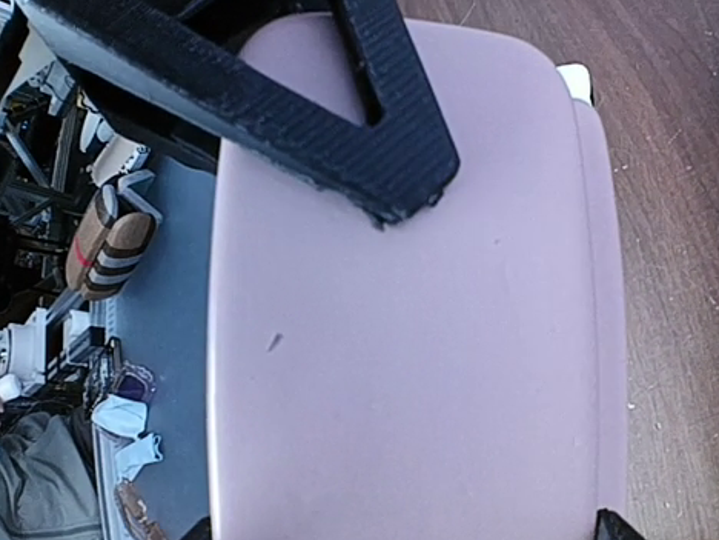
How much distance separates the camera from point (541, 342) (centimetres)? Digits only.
8.2
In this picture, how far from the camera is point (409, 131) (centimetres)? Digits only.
8.3
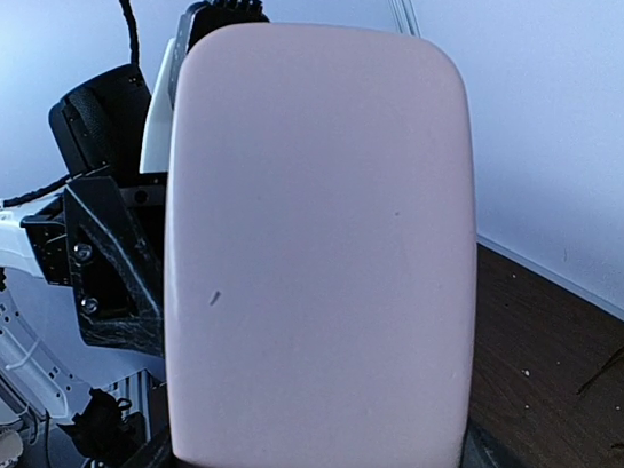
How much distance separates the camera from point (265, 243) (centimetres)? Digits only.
7.4
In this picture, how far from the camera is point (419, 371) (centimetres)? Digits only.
7.4
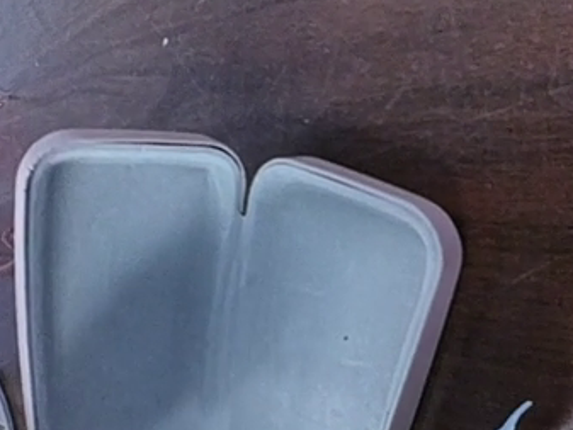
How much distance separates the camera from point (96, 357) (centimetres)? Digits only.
17.5
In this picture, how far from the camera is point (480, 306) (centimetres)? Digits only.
14.1
